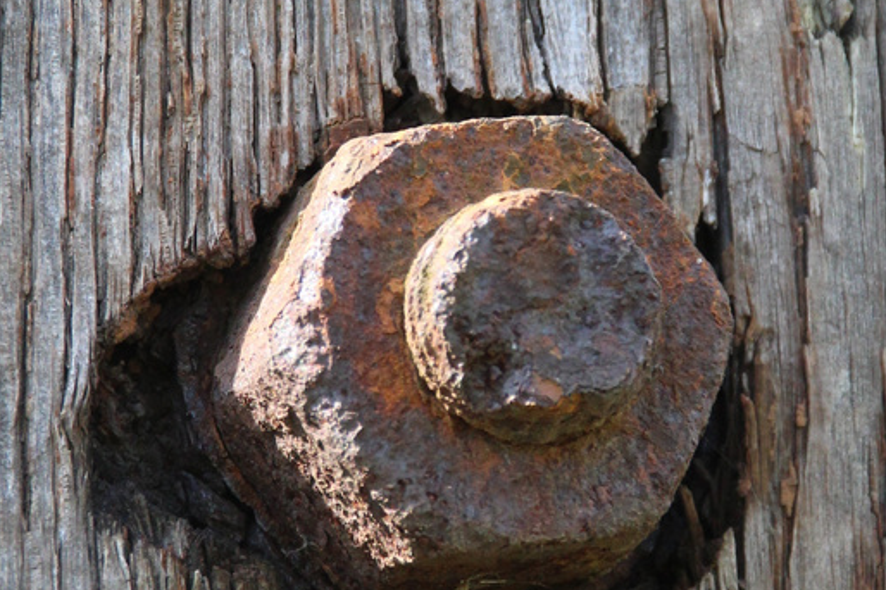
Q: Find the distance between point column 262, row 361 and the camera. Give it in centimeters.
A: 15.0 cm
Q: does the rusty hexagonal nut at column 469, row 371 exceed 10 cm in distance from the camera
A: Yes
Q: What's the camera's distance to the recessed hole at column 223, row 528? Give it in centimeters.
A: 16.0 cm
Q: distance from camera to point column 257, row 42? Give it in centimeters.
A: 15.9 cm
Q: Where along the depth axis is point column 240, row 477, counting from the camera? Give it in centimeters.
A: 15.9 cm
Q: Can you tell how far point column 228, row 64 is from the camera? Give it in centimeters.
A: 15.8 cm
